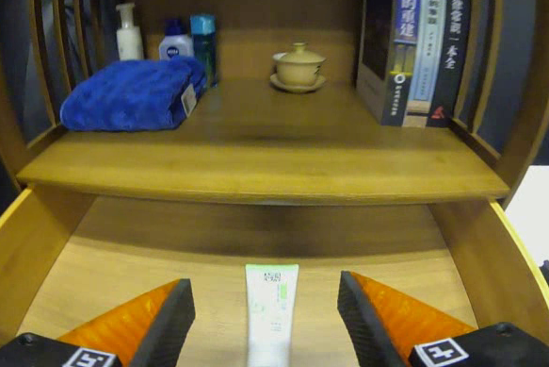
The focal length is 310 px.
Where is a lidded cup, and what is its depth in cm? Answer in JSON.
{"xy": [298, 64], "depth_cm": 45.5}
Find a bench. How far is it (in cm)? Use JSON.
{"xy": [255, 162], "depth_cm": 30.5}
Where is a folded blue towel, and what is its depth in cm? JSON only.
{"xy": [133, 95], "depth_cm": 34.5}
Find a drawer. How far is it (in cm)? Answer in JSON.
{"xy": [15, 257], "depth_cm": 24.4}
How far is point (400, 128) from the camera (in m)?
0.376
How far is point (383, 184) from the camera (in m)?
0.269
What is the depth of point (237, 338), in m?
0.248
